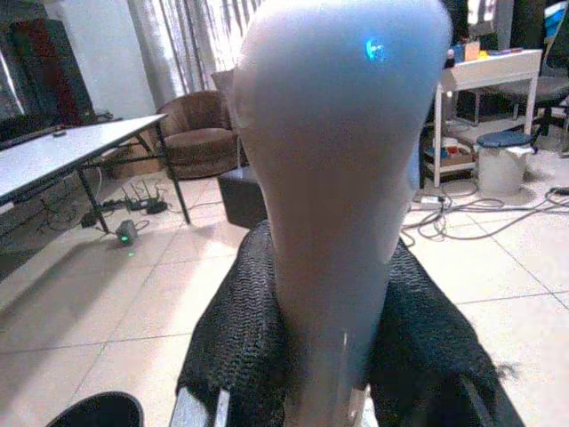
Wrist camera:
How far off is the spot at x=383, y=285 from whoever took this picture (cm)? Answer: About 5.9 centimeters from the camera.
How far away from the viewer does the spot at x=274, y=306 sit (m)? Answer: 0.061 meters or so.
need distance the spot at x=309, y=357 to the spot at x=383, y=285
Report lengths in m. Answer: The distance is about 0.019 meters.
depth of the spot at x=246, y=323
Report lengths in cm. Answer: It's roughly 5.8 centimeters from the lens.
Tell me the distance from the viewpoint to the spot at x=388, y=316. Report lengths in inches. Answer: It's 2.6 inches away.
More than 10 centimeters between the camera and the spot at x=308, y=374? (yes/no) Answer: no
